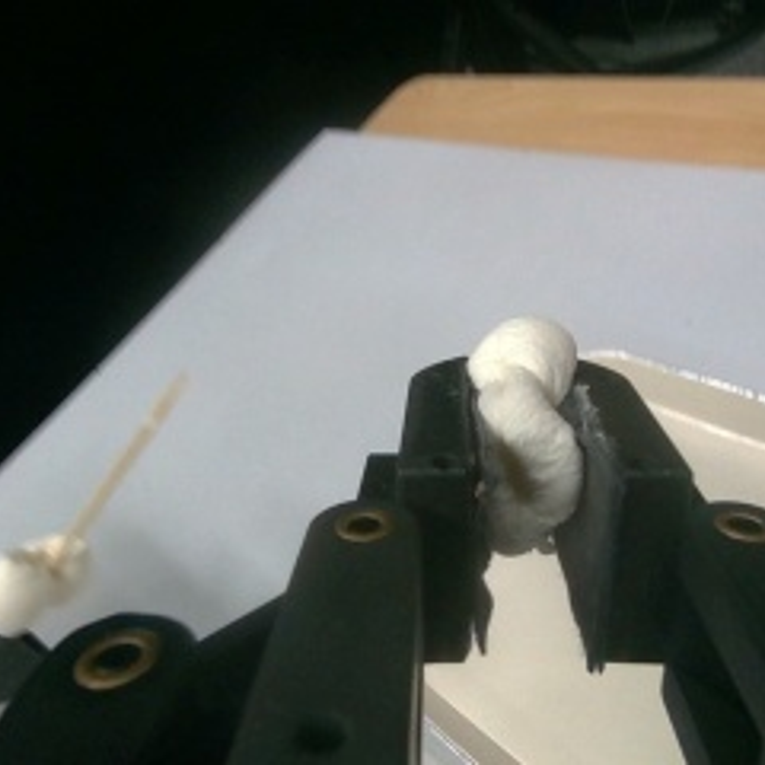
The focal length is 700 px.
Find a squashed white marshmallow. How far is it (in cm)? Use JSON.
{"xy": [524, 358], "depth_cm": 10.2}
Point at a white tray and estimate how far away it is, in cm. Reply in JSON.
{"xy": [517, 709], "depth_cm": 22.4}
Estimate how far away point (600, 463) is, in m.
0.08
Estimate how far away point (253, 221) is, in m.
0.51
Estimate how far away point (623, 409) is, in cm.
9.0
